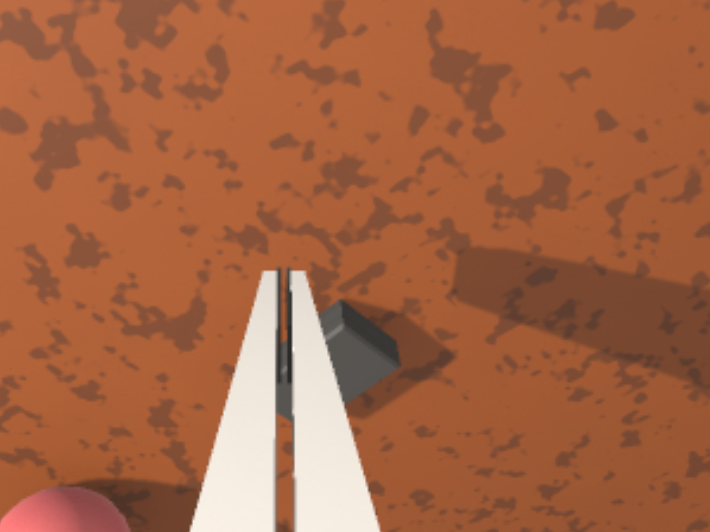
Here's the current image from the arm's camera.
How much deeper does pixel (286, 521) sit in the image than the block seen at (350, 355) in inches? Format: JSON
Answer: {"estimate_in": 2.4}
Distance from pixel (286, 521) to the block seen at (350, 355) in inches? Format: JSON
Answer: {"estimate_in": 3.5}
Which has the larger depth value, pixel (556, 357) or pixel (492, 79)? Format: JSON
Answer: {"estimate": "pixel (556, 357)"}
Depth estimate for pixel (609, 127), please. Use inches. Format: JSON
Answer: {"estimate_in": 6.9}
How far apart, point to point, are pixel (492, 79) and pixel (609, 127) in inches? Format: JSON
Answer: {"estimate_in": 1.2}
